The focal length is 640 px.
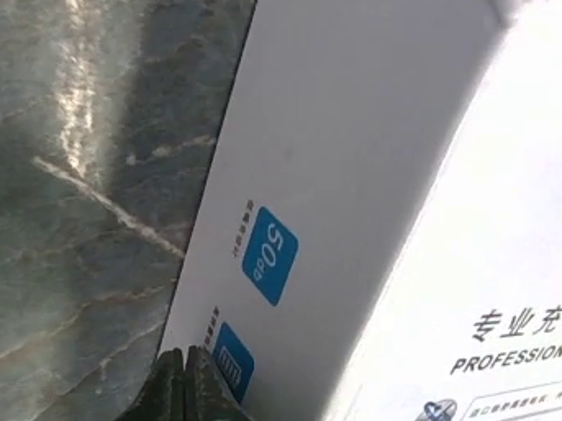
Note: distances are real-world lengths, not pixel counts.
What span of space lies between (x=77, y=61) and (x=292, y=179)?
0.154 ft

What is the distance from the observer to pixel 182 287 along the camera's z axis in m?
0.161

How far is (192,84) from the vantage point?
139mm

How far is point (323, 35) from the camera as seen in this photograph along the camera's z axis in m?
0.119

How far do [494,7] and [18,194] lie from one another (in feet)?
0.303

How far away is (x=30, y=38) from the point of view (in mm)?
116

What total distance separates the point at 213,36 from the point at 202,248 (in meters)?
0.048

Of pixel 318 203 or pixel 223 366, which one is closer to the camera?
pixel 318 203

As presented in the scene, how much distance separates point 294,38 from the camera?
126 mm

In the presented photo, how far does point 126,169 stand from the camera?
140 millimetres

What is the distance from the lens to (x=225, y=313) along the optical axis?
5.63 inches

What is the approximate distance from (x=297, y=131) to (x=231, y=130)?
0.024 metres

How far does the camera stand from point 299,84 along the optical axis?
12.4 cm

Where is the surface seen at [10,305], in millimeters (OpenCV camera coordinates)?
(-62, 21, 139)

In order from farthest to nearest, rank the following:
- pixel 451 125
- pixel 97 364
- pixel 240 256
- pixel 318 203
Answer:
1. pixel 97 364
2. pixel 240 256
3. pixel 318 203
4. pixel 451 125

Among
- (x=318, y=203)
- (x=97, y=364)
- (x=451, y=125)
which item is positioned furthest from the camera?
(x=97, y=364)

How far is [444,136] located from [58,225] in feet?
0.274

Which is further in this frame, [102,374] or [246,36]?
[102,374]

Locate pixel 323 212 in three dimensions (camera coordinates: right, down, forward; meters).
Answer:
(0.007, 0.000, 0.116)

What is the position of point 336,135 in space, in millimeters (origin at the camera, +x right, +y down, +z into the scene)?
(9, -13, 115)

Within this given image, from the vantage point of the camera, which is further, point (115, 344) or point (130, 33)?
point (115, 344)

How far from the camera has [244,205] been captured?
0.452 feet

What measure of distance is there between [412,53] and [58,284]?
0.092 metres
